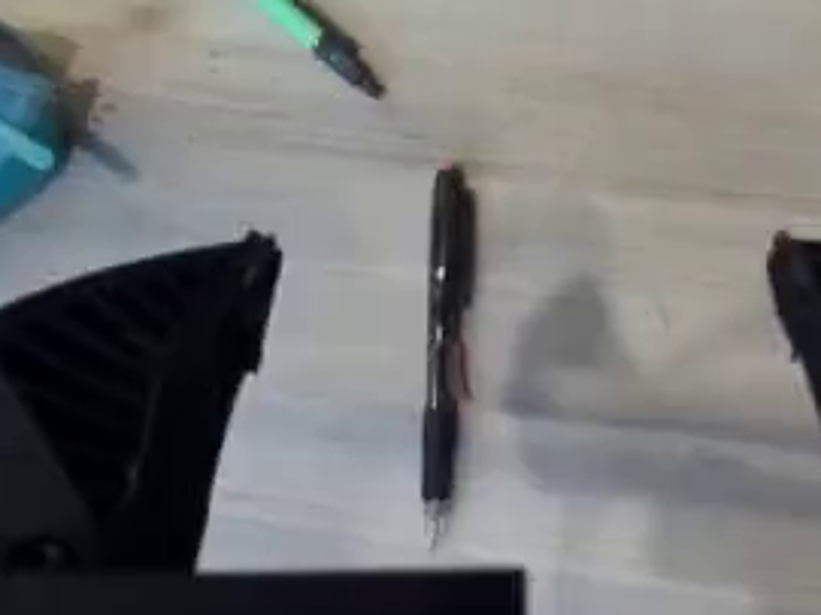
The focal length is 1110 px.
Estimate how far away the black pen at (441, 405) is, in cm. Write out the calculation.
Real span ≈ 14.7 cm
Opposite edges: (433, 546), (457, 168)
Span in pixels = sqrt((457 - 433)^2 + (546 - 168)^2) = 379 px
Depth = focal length * real span / span in pixels = 1110 * 14.7 / 379 = 43.1 cm
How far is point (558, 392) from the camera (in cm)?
42.8
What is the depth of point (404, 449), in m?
0.434
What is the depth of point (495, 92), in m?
0.448
